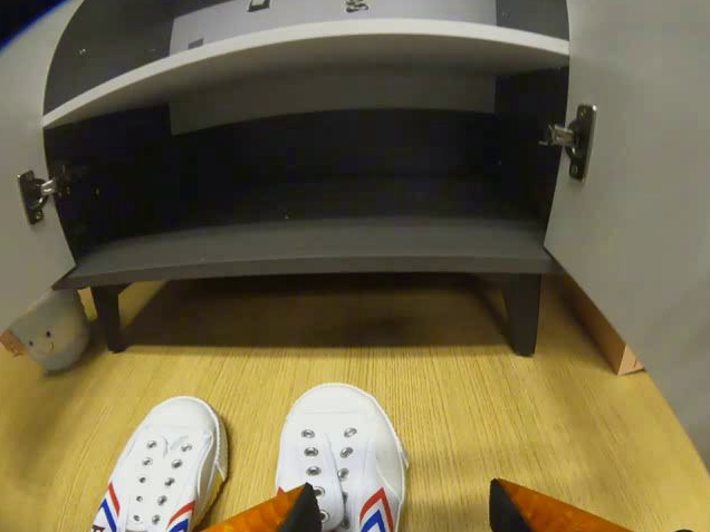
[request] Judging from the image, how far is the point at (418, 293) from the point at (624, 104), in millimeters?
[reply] 386 mm
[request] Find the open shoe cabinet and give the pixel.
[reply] (305, 250)
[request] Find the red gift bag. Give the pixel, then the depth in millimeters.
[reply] The camera can't see the red gift bag from here.
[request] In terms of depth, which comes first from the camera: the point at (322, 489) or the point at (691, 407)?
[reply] the point at (691, 407)
